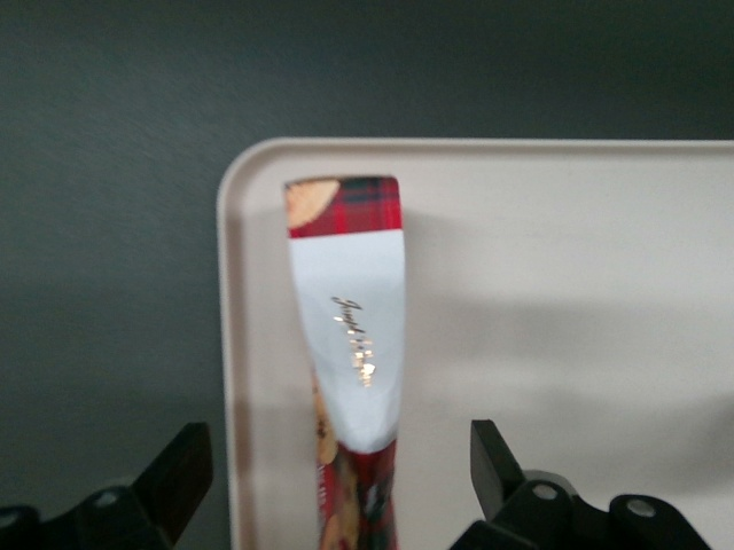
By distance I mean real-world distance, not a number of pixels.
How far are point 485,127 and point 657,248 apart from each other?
11.6 centimetres

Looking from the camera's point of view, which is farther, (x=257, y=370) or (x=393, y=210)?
(x=257, y=370)

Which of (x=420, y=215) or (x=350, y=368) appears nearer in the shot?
(x=350, y=368)

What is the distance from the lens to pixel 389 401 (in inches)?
5.65

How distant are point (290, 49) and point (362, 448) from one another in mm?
192

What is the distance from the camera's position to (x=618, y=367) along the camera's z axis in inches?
9.78

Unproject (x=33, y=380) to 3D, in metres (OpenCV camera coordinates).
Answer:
(-0.176, 0.052, 0.232)

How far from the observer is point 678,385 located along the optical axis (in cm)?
25.2

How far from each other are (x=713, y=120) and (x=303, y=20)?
0.732 ft

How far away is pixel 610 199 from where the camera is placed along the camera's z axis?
239 millimetres

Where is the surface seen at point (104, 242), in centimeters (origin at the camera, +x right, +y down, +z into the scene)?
(-13.6, -2.0, 22.7)

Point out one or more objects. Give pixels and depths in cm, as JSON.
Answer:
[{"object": "red cookie box", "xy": [349, 345], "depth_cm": 14.5}, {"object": "tray", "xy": [574, 251], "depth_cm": 24.0}]

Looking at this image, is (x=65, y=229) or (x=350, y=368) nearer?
(x=350, y=368)

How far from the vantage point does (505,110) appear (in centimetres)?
23.1

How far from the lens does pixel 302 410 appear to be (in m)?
0.24

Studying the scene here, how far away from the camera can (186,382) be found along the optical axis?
23.7cm

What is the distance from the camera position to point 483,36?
227mm

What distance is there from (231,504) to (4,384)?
0.441ft
